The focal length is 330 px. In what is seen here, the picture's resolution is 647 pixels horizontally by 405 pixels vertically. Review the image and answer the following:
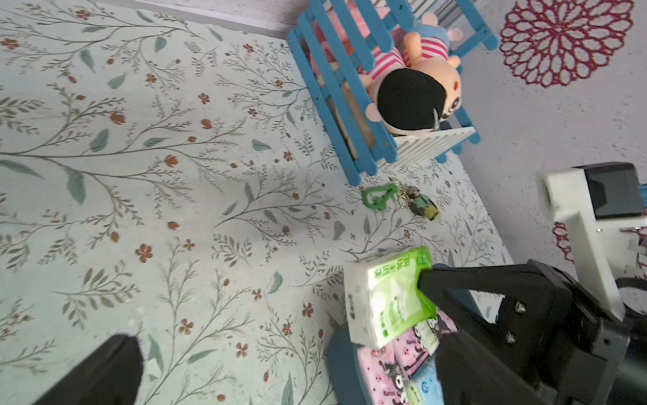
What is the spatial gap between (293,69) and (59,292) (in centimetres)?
46.1

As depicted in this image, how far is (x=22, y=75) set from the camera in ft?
1.048

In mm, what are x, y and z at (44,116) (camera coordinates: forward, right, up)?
(319, -293, 85)

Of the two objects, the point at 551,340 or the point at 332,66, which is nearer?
the point at 551,340

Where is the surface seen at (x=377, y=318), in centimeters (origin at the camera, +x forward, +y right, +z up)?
(24.6, 3.6, -7.4)

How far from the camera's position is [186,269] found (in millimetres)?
352

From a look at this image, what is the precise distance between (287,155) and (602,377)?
0.388 m

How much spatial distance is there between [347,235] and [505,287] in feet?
0.880

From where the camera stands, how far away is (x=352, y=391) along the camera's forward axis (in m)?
0.372

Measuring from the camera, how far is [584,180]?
22.7 cm

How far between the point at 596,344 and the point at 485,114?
66.0 cm

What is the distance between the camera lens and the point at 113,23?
403mm

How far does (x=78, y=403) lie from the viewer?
70mm

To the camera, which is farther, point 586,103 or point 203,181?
point 586,103

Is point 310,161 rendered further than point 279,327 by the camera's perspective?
Yes

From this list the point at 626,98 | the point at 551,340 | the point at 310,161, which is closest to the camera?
the point at 551,340

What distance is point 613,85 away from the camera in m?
0.616

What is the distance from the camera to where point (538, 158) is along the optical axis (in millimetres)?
724

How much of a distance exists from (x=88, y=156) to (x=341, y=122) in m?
0.364

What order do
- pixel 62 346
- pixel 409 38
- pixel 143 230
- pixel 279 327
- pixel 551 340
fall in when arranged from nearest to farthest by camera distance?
pixel 551 340 → pixel 62 346 → pixel 143 230 → pixel 279 327 → pixel 409 38

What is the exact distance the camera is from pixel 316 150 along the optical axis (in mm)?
536

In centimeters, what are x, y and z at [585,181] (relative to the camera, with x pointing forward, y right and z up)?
(22.8, 16.8, 1.4)

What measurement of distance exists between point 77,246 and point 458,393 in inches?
13.24
